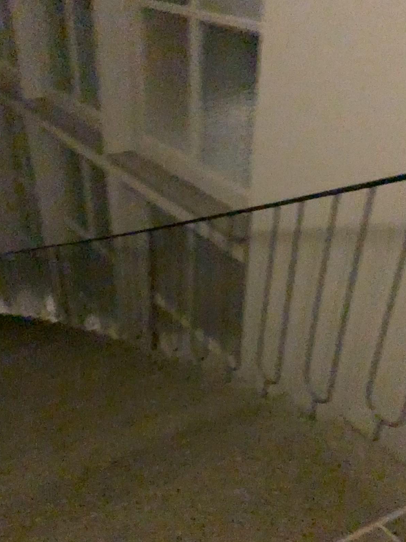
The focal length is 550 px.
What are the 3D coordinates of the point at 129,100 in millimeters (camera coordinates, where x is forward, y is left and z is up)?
(3787, 502, 1167)

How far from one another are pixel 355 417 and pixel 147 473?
1.09 meters

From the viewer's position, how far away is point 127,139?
3.85 meters

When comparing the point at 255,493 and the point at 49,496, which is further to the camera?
the point at 49,496

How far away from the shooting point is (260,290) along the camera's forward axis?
2.66 meters

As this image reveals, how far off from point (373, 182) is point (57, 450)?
1.52 metres

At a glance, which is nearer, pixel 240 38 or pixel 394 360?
pixel 394 360

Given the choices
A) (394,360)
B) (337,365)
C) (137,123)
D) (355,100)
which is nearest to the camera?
(355,100)

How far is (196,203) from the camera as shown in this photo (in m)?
3.33

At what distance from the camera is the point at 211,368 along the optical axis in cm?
274

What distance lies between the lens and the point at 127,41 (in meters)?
3.61

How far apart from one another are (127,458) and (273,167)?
1355 mm

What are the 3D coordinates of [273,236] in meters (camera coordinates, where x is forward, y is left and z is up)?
(2.53, -0.33, 0.16)

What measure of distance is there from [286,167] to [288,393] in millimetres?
1025

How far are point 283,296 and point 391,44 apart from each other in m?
1.11

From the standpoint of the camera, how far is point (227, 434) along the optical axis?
1970 millimetres

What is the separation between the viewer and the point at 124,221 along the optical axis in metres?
4.18

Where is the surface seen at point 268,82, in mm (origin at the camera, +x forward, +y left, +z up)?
(2297, -272, 783)

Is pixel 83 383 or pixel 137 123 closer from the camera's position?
pixel 83 383

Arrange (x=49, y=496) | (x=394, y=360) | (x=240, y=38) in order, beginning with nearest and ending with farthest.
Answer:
(x=49, y=496) < (x=394, y=360) < (x=240, y=38)

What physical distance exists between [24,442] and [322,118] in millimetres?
1816

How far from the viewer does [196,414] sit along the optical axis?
7.31 ft

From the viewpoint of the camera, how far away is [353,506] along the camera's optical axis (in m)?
1.54
